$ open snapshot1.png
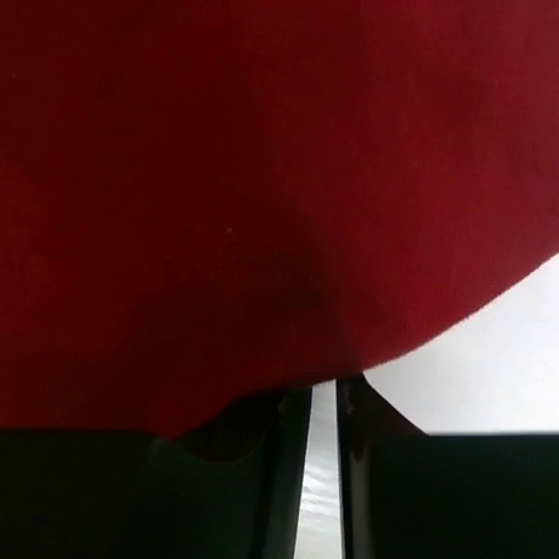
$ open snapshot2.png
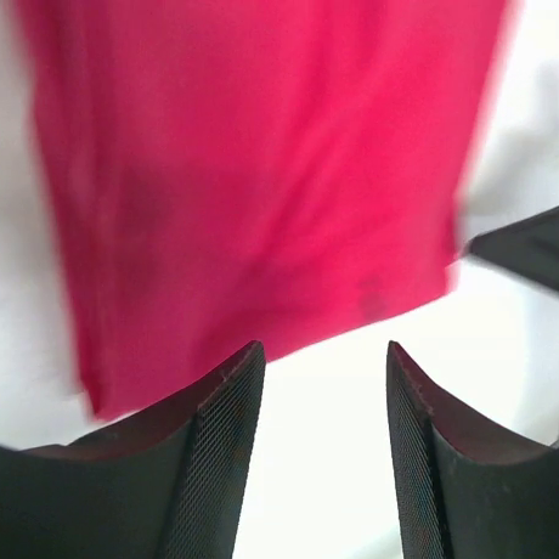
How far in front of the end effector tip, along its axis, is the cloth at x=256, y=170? About 9.4 cm
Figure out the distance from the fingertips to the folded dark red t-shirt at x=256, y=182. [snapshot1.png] About 5.9 cm
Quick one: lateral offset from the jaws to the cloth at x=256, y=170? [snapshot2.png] Left: 3.2 cm
